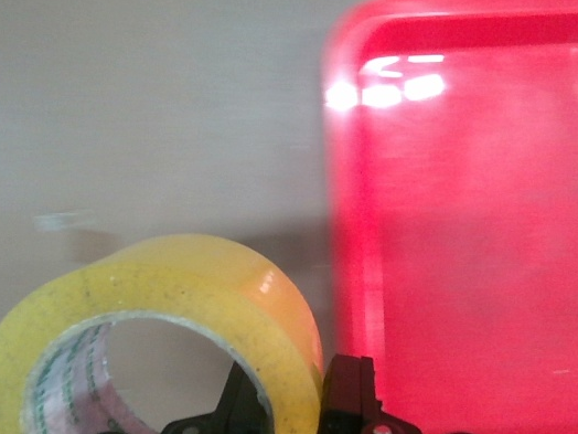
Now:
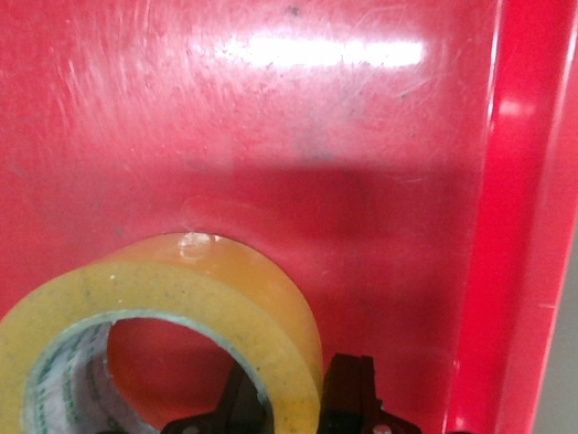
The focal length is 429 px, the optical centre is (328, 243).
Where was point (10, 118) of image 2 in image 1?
[432, 179]
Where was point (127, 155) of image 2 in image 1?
[496, 192]
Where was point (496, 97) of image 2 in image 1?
out of view
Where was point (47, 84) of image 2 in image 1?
[455, 158]
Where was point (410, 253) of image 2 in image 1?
out of view
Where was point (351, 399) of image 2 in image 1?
on the gripper
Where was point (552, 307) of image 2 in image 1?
out of view
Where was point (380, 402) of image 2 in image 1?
on the gripper
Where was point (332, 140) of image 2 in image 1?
out of view
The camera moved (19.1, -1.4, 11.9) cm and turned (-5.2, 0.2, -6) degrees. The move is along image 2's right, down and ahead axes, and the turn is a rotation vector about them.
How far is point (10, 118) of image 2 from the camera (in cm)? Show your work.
In image 1: (432, 179)
Lens distortion: small
With the camera's turn undone = (432, 179) rotated by (5.2, -0.2, 6) degrees = (440, 150)
Disparity in x = 440 - 10 = 430 px
Pixels from centre = 440 - 328 = 112 px
Depth = (focal length · move right - pixels from centre · move ahead) / disparity = (429 · 19.1 - 112 · 11.9) / 430 = (8193.9 - 1332.8) / 430 = 6861.1 / 430 = 16.0 cm
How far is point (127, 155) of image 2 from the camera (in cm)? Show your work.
In image 1: (496, 192)
Lens distortion: small
With the camera's turn undone = (496, 192) rotated by (5.2, -0.2, 6) degrees = (503, 170)
Disparity in x = 503 - 127 = 376 px
Pixels from centre = 503 - 328 = 175 px
Depth = (focal length · move right - pixels from centre · move ahead) / disparity = (429 · 19.1 - 175 · 11.9) / 376 = (8193.9 - 2082.5) / 376 = 6111.4 / 376 = 16.3 cm
